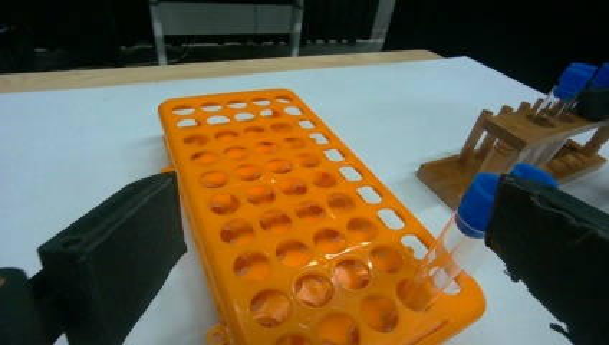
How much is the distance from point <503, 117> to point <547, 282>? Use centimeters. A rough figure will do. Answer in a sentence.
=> The segment joining point <503, 117> and point <547, 282> has a length of 21 cm.
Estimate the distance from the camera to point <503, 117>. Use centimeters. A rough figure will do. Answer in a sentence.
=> In camera coordinates, point <503, 117> has a depth of 24 cm.
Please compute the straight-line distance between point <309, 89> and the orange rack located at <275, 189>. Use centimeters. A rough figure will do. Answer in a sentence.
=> The orange rack located at <275, 189> lies at a distance from point <309, 89> of about 26 cm.
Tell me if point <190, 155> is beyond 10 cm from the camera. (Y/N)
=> Y
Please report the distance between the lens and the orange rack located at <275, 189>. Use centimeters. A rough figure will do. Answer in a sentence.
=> Measured from the camera, the orange rack located at <275, 189> is 20 cm away.
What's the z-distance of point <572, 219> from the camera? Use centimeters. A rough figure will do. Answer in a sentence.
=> From where the picture was taken, point <572, 219> is about 6 cm away.
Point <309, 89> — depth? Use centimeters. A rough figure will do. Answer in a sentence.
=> Judging by eye, point <309, 89> is 43 cm from the camera.
